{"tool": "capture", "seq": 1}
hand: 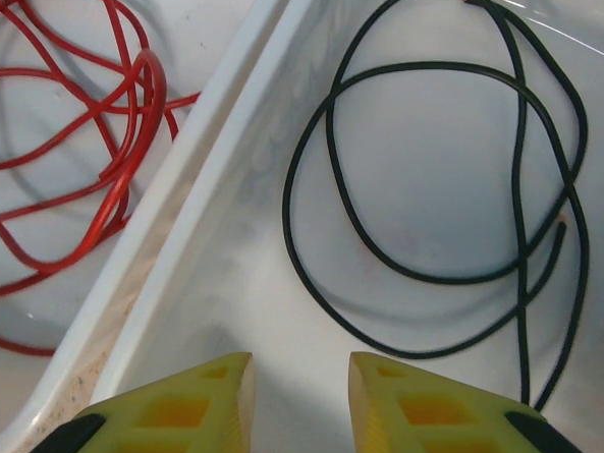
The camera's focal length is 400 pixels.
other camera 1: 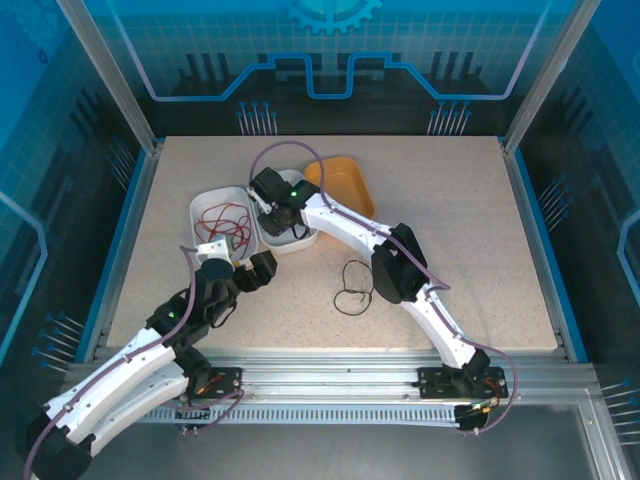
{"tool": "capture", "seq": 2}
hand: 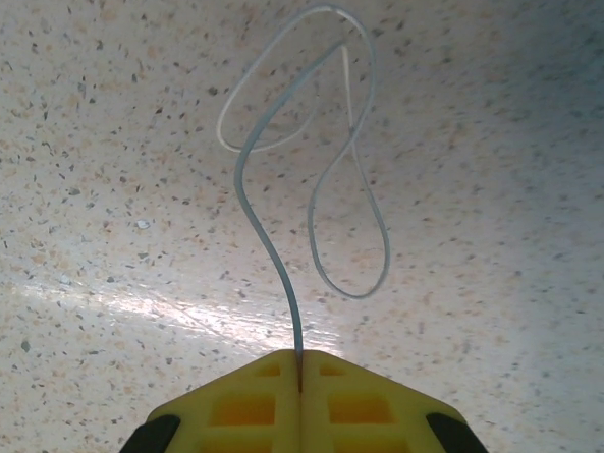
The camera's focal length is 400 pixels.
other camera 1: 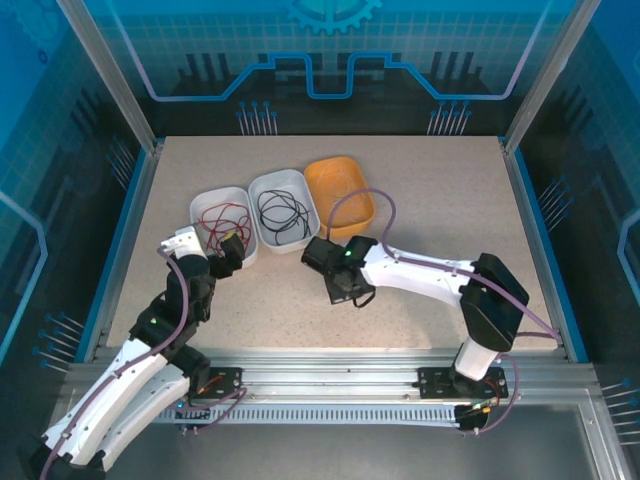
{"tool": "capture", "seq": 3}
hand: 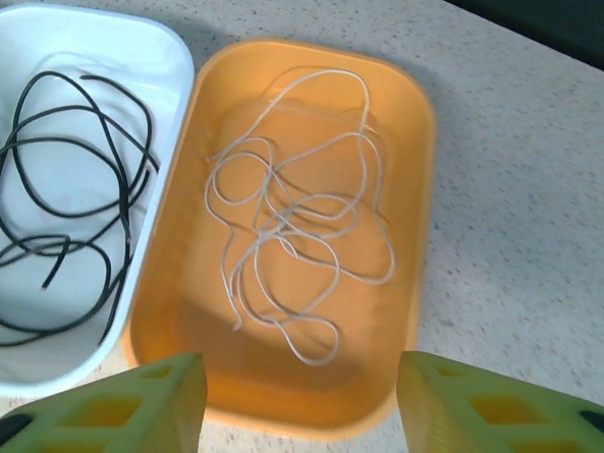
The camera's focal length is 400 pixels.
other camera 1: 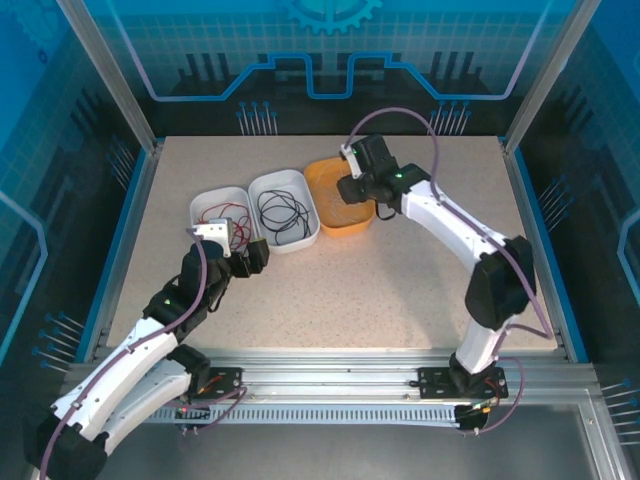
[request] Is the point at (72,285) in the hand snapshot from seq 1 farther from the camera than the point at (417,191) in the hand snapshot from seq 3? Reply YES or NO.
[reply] NO
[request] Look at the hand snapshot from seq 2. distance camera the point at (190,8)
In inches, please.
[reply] 6
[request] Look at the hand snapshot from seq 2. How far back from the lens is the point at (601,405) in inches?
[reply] 8
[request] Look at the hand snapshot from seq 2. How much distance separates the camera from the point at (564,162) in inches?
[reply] 7
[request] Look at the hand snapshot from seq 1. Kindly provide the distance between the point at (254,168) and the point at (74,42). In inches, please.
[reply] 4
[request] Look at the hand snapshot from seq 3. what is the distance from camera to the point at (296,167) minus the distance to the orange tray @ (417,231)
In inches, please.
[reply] 3
